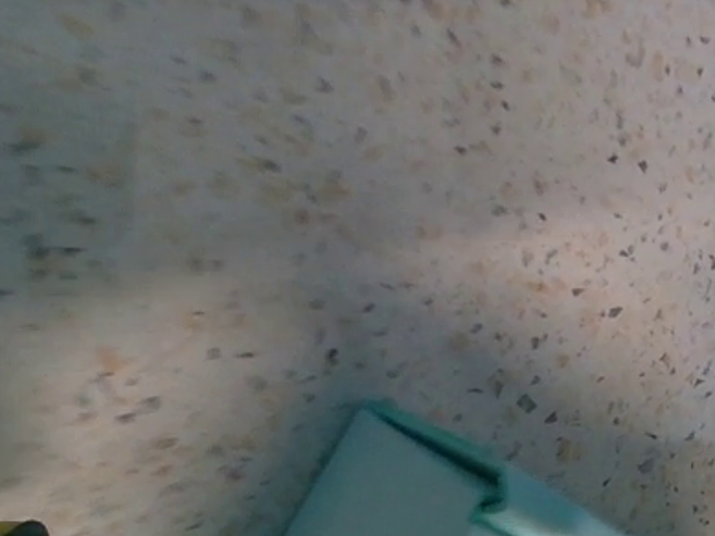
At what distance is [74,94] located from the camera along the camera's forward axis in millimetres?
104

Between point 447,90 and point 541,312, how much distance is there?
0.05m

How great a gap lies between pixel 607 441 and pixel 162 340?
0.324ft

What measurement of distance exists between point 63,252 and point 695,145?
0.13m

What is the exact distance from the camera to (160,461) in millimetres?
115

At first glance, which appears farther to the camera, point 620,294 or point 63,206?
point 620,294

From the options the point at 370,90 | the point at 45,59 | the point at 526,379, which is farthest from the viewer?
the point at 526,379

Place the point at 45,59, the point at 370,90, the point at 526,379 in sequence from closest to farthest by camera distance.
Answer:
the point at 45,59 → the point at 370,90 → the point at 526,379

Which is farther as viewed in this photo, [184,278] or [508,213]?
[508,213]

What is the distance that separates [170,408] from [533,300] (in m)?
0.07

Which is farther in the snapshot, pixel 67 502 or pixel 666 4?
pixel 666 4

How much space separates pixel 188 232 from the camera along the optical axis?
11.3 centimetres

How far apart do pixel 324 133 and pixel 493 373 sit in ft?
0.19

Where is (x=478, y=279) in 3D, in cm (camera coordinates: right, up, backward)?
(2.3, -0.2, -13.5)

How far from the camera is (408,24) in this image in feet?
0.41

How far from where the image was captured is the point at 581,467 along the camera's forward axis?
5.98 inches

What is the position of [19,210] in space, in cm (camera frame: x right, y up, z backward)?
(-4.8, 0.8, -10.3)

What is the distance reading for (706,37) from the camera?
15.2 cm

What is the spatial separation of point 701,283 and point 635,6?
0.06m

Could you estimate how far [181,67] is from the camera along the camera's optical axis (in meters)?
0.11

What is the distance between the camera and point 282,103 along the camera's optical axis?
11.6 centimetres

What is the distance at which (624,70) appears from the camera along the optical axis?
144mm

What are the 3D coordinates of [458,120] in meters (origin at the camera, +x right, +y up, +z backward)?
(0.018, 0.027, -0.130)
